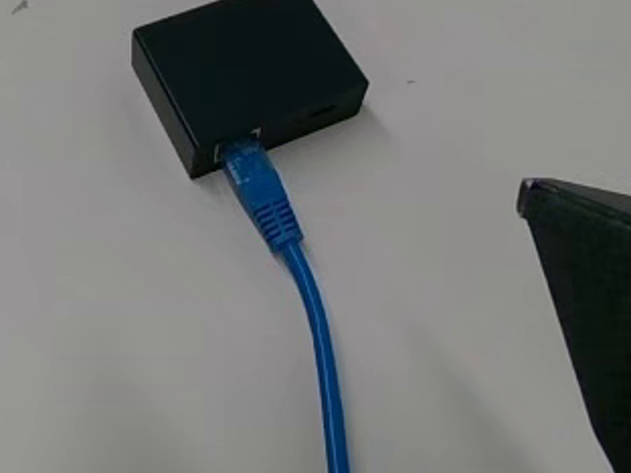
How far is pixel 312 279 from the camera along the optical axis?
210 millimetres

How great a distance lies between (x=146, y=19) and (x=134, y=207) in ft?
0.217

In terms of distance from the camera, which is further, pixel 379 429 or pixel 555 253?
pixel 379 429

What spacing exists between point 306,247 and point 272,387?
0.039 metres

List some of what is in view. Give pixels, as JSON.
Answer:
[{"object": "blue Ethernet cable", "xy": [322, 374]}]

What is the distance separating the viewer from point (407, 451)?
0.196 meters

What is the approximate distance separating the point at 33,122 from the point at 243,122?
0.061 m

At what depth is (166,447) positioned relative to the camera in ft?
0.601

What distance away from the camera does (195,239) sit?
0.212m

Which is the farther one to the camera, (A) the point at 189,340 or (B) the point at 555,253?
(A) the point at 189,340

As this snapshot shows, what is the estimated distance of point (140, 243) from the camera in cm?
20.8

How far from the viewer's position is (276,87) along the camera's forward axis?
221 millimetres

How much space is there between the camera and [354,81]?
22.6cm

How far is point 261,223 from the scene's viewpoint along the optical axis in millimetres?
212

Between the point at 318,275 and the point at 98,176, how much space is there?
6.5 cm

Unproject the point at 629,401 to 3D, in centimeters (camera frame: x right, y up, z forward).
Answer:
(3.1, -1.6, 8.8)

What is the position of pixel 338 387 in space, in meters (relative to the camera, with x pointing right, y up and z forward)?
(0.005, -0.035, 0.199)
